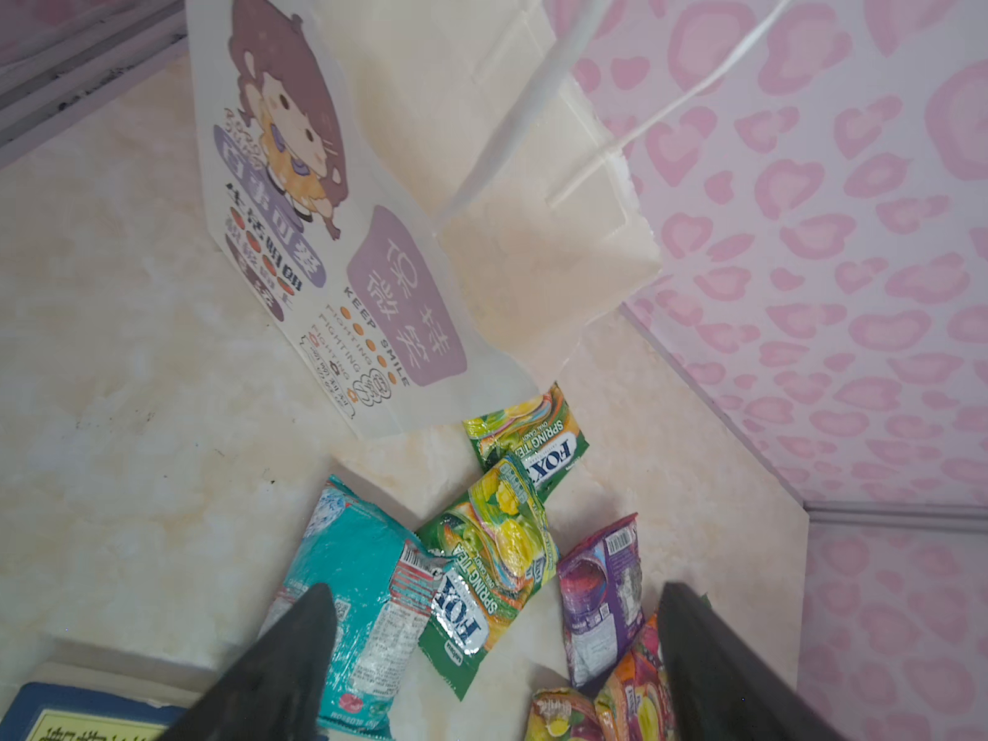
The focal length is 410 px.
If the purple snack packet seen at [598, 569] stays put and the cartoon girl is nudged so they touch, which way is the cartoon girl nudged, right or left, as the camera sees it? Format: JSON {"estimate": "right"}
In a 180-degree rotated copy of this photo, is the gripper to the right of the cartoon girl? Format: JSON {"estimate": "no"}
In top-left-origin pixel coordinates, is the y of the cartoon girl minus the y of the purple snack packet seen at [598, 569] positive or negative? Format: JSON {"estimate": "negative"}
